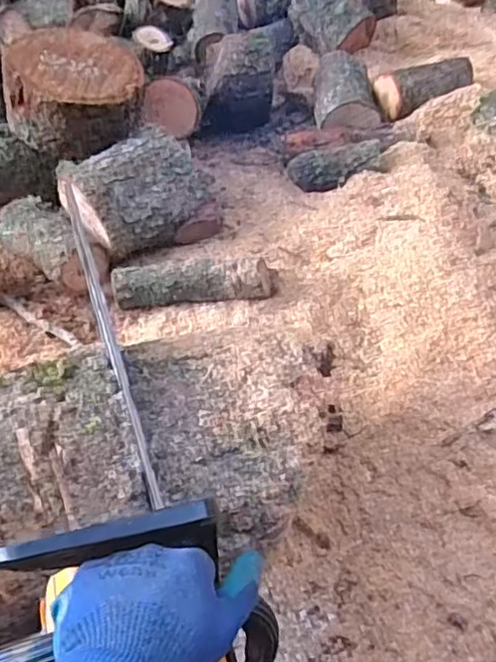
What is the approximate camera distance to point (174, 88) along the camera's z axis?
4.483 feet

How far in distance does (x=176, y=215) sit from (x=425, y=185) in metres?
0.512

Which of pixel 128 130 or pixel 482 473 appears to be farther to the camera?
pixel 128 130

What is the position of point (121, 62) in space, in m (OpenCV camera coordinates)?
(-0.259, -0.549, 1.247)

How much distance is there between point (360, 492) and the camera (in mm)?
900

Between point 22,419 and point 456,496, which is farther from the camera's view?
point 456,496

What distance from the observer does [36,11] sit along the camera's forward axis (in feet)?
5.764

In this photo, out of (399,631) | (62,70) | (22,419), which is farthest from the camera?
(62,70)

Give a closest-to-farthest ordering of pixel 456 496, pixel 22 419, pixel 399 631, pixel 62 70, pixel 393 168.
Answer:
1. pixel 22 419
2. pixel 399 631
3. pixel 456 496
4. pixel 62 70
5. pixel 393 168

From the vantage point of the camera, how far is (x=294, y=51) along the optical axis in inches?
69.32

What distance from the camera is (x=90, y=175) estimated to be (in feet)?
3.698

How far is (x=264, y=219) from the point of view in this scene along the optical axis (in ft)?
4.205

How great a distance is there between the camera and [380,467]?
92.7 centimetres

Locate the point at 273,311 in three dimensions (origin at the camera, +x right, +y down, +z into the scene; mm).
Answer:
(47, -36, 1116)

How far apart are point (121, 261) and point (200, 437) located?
2.064ft

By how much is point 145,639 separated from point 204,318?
80.0 cm

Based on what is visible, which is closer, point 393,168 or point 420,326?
point 420,326

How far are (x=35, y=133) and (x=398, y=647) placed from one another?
1.073 metres

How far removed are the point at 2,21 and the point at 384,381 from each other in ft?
4.227

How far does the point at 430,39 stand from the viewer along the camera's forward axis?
1.751 meters

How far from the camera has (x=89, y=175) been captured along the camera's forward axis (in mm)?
1127

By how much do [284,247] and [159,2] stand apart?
0.957 metres

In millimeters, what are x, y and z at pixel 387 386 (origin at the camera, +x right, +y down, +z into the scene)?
(232, 92, 1007)
